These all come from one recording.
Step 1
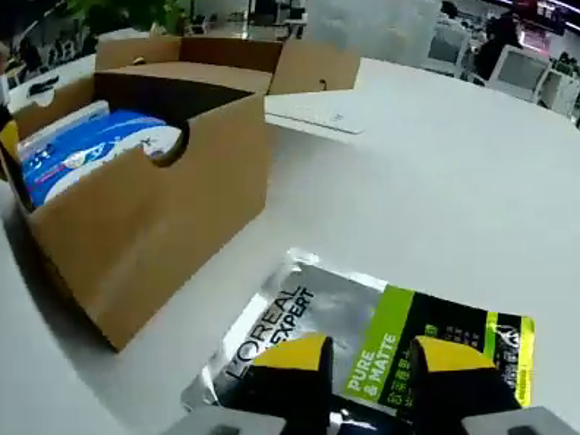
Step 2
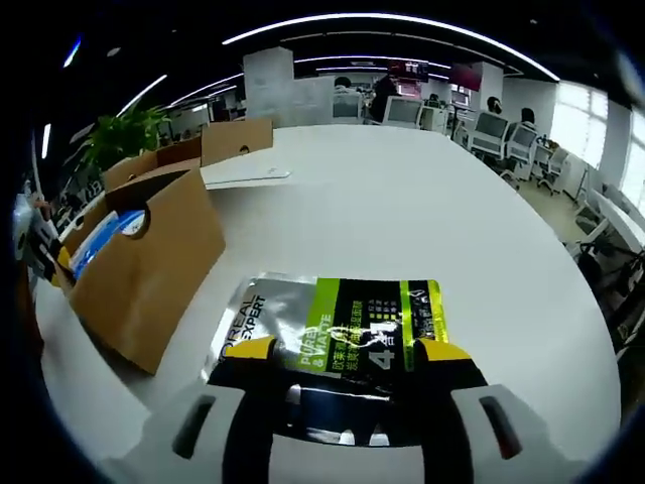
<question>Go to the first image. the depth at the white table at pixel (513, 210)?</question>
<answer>It's roughly 23.8 cm from the lens.</answer>
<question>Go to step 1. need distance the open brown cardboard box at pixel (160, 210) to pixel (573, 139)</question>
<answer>Looks like 72.1 cm.</answer>
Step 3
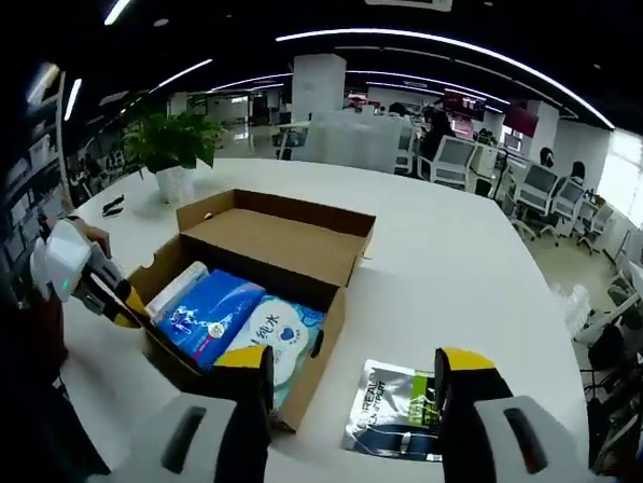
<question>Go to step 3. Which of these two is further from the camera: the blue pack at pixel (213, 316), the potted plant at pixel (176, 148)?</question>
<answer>It's the potted plant.</answer>
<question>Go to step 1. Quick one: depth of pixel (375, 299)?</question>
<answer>About 16.8 cm.</answer>
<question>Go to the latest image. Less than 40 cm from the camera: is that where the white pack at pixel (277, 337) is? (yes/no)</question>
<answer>Yes</answer>
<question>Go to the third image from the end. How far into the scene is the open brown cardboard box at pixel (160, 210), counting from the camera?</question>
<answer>Roughly 15.0 cm.</answer>
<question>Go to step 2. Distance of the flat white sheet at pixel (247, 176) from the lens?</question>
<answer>It's roughly 35.9 cm from the lens.</answer>
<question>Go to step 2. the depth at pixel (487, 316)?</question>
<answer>13.3 cm, roughly.</answer>
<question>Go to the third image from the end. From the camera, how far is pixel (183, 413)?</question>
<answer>Close to 12.0 cm.</answer>
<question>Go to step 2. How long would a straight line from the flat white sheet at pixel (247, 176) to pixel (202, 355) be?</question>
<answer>~32.9 cm</answer>
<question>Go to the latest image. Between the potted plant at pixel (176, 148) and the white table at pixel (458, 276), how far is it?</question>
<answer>I get 83.2 cm.</answer>
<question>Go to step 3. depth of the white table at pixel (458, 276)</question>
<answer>Around 38.4 cm.</answer>
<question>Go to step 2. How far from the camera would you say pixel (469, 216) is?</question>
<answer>Around 23.9 cm.</answer>
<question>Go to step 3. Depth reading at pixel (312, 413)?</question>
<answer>Around 19.9 cm.</answer>
